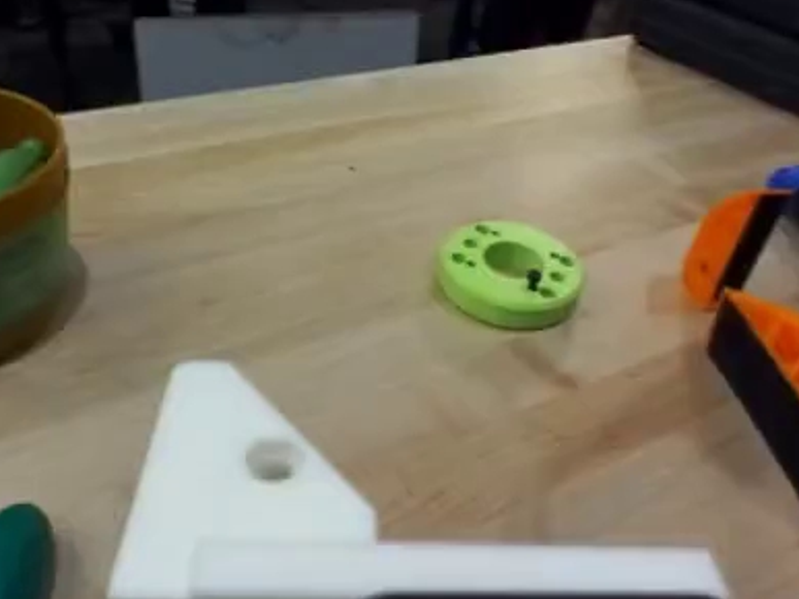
- the lime-green disc at x=508, y=271 - width: 86mm
- distance camera to the lime-green disc at x=508, y=271: 487mm
